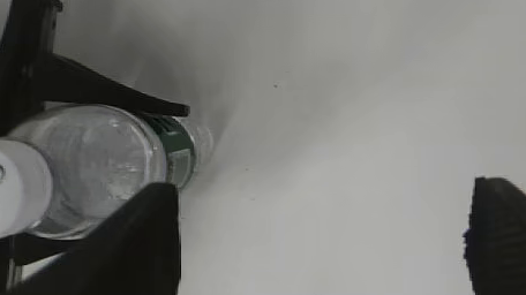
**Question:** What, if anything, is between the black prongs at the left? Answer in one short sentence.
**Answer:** A clear bottle with a green label is between the black prongs.

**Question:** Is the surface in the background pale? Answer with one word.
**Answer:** Yes

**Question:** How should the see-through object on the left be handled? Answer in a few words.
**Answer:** Grip gently to avoid crushing it.

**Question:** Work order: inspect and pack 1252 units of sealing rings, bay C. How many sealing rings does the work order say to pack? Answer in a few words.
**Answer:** 1252 units

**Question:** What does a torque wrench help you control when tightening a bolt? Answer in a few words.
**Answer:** The tightening torque applied

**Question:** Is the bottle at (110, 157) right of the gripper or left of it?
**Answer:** The bottle at (110, 157) lies to the gripper's left.

